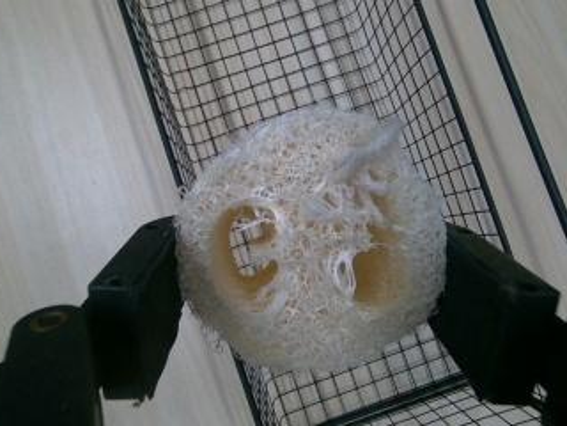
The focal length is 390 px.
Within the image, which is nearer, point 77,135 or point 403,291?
point 403,291

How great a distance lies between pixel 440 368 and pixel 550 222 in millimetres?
128

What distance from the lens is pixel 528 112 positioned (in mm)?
283

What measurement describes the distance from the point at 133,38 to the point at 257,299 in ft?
0.556

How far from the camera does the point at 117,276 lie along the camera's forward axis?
0.066 metres

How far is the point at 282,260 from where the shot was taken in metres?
0.074

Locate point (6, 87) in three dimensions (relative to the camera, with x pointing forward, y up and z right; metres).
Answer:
(0.263, 0.089, -0.198)

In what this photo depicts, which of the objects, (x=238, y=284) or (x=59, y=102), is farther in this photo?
(x=59, y=102)

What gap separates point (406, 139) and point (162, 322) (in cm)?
23.6

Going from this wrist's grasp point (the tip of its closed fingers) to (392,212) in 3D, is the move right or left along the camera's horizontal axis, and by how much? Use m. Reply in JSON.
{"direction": "right", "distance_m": 0.018}

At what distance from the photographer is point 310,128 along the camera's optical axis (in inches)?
2.81

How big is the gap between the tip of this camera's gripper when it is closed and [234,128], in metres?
0.175

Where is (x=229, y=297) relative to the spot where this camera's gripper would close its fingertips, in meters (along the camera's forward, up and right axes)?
(-0.035, -0.011, -0.014)

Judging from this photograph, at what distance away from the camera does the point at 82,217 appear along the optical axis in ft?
0.856

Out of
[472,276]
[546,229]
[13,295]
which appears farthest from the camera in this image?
[546,229]

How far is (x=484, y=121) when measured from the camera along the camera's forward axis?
28.1 cm

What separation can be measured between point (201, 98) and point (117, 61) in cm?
6.6

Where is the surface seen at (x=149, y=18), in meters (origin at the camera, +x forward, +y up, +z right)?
(0.272, 0.140, -0.097)

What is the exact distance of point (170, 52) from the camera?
0.271 meters

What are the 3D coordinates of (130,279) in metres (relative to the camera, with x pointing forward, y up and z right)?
(0.065, -0.011, -0.026)

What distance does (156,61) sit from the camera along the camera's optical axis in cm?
26.4

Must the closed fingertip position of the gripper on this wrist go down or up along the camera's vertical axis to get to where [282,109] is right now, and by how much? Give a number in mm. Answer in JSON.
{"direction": "up", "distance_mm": 80}

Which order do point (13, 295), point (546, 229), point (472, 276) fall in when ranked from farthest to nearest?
point (546, 229) → point (13, 295) → point (472, 276)

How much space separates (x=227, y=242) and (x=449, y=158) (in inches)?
9.46

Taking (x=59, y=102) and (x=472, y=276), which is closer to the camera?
(x=472, y=276)

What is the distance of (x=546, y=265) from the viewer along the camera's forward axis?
27.7cm

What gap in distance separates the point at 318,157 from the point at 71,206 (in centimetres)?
24.5
